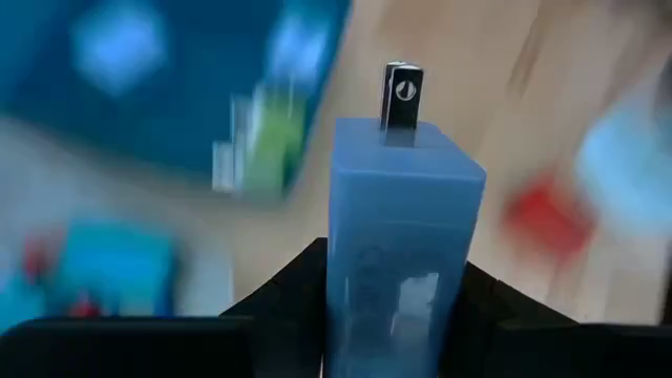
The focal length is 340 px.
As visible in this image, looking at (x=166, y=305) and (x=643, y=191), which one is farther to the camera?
(x=643, y=191)

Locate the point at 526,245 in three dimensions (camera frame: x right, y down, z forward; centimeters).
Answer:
(15.4, 4.3, 27.8)

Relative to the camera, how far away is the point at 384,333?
72 millimetres

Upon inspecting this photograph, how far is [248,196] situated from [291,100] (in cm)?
8.5

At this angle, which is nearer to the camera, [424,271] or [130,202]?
[424,271]

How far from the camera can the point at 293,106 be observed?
274 millimetres

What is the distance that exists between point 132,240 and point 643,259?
398 mm

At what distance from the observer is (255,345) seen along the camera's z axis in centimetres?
3.8

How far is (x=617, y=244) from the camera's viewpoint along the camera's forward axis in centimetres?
29.0

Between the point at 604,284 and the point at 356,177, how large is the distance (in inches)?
12.48

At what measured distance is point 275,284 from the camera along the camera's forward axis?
7.2 centimetres

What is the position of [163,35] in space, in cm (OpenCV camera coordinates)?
(-15.2, -13.6, 29.1)

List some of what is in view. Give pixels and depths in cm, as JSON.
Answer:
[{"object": "light blue block", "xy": [404, 231], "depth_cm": 6.4}]

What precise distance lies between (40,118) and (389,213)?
0.313 m

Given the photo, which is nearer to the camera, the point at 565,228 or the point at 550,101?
the point at 565,228

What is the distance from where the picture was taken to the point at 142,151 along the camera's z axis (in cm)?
26.1

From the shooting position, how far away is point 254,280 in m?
0.247

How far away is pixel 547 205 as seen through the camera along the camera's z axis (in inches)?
10.44
